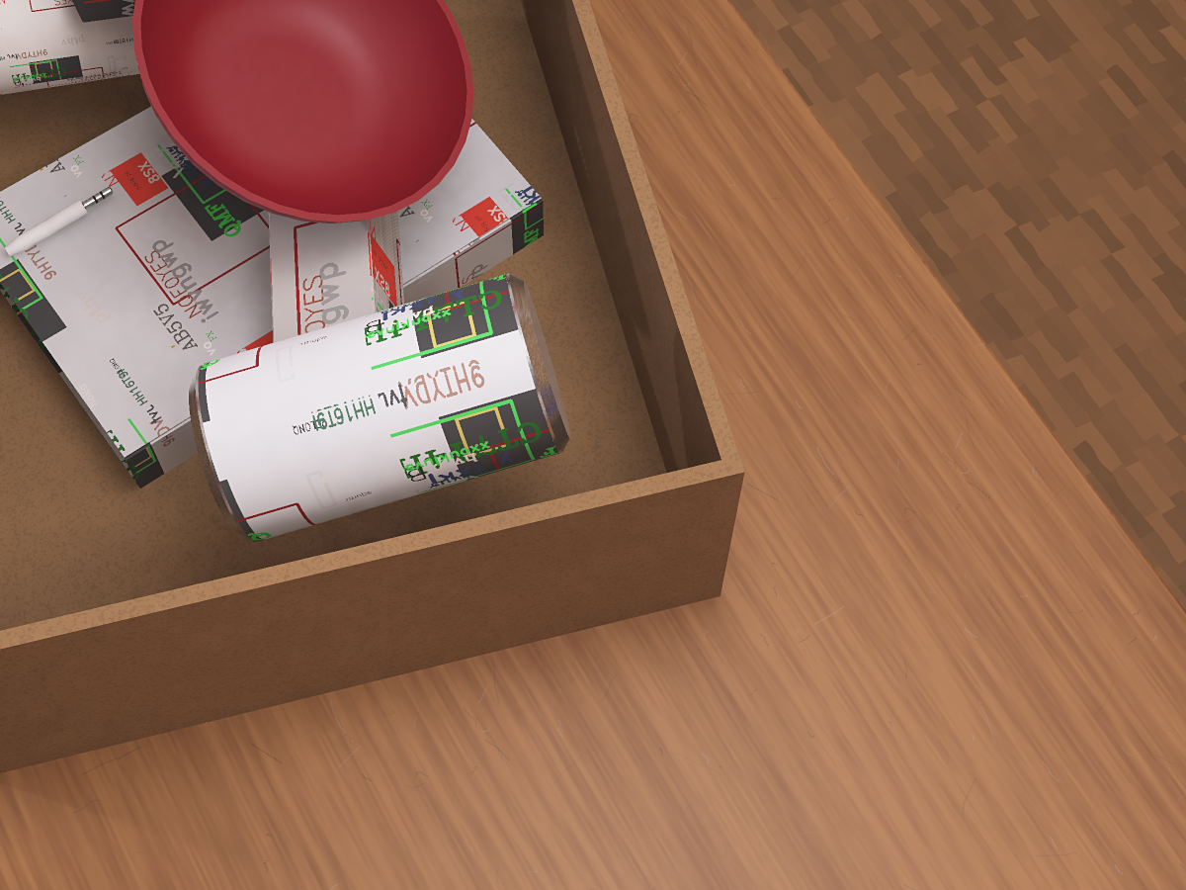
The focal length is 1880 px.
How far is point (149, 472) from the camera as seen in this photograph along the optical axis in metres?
0.778

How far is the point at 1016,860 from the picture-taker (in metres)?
0.722

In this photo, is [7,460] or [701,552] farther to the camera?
[7,460]

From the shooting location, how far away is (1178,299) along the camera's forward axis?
1594 mm

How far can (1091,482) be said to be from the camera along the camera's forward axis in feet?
4.983

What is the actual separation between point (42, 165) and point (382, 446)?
30.7 cm

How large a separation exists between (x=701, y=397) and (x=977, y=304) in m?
0.966

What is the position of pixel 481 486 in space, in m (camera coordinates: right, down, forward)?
(-0.046, 0.017, 0.786)

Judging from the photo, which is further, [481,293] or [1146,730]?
[1146,730]

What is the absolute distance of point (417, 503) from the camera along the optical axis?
78.2cm

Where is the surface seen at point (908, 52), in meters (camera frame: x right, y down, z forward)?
(0.286, -0.355, 1.704)

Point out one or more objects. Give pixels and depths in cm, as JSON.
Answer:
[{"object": "plug", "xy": [54, 223], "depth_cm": 79.8}, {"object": "bowl", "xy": [310, 98], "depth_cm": 75.9}]

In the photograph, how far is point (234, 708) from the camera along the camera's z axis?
2.419 feet

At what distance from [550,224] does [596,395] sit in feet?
0.289

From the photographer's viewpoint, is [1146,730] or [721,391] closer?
[1146,730]

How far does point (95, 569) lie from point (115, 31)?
22.7cm

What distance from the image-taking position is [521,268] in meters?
0.832

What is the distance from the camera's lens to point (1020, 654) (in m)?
0.759
